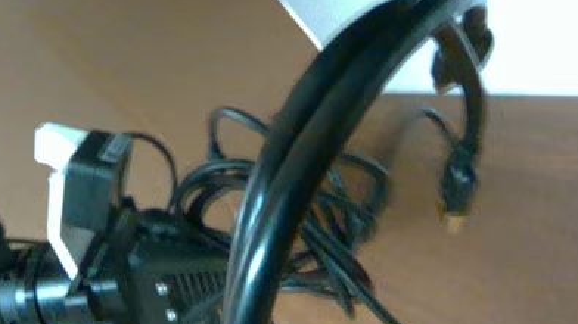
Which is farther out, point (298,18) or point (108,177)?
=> Point (298,18)
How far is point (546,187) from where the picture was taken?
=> About 25.3 inches
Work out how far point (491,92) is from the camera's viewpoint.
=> About 33.4 inches
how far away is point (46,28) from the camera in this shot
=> About 33.4 inches
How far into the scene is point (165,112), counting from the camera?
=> About 38.2 inches
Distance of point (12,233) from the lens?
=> About 34.0 inches
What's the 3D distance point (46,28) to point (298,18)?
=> About 20.9 inches
